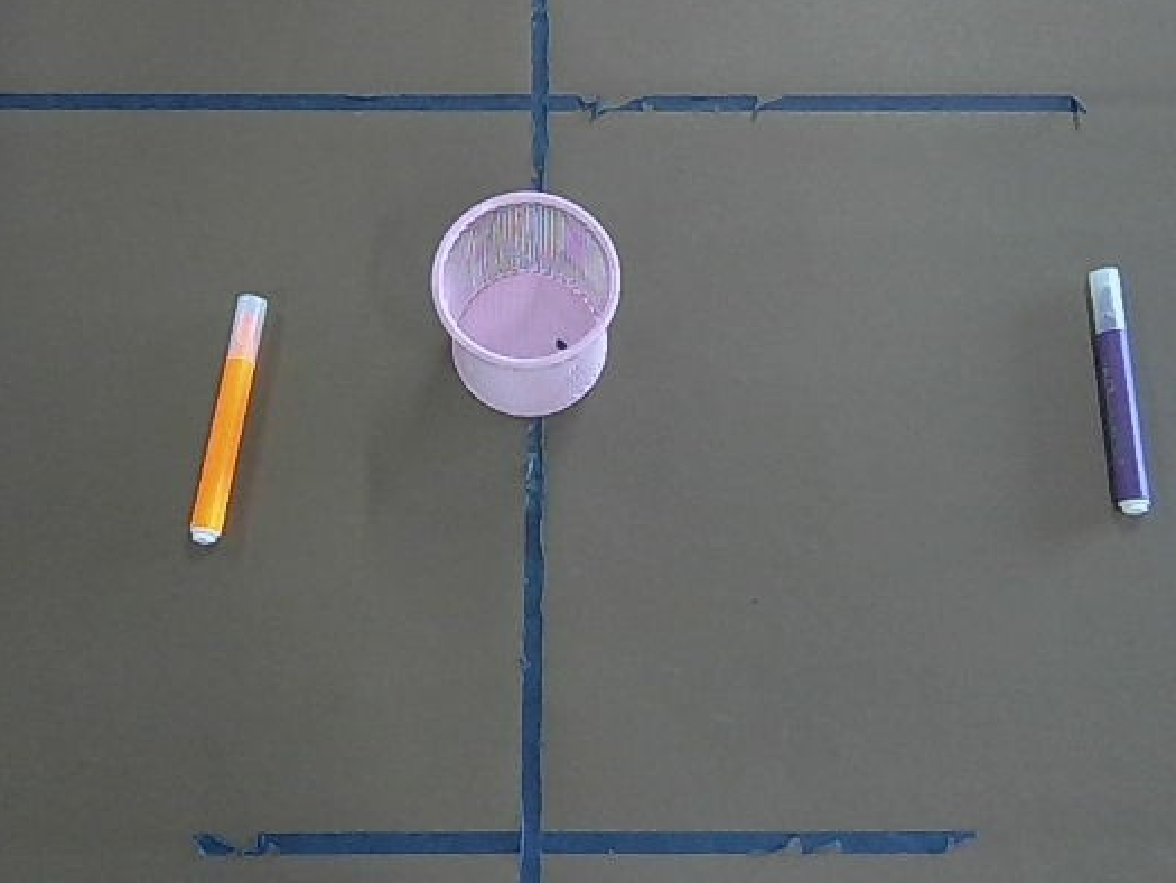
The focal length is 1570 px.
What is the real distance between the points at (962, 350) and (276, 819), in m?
0.429
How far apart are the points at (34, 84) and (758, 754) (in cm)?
54.4
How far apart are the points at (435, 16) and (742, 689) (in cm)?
41.8
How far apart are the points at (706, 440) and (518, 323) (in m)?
0.119
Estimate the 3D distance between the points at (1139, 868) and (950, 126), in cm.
40.1
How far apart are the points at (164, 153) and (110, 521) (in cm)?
21.2
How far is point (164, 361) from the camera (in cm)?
84.3
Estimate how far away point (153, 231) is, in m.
0.866
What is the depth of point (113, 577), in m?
0.798
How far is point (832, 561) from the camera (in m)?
0.806
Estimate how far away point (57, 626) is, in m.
0.793
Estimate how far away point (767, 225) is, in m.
0.869
